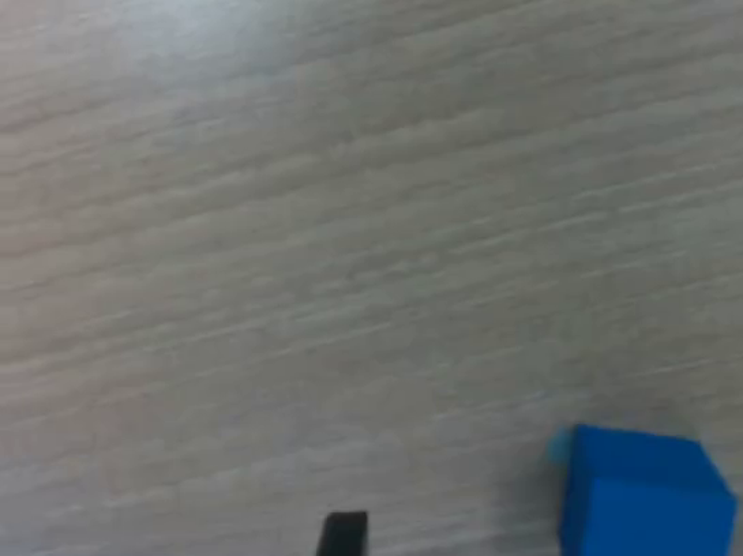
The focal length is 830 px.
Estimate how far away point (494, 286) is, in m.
0.17
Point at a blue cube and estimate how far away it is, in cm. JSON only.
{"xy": [649, 502], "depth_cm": 14.7}
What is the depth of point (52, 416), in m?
0.18
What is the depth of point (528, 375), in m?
0.17
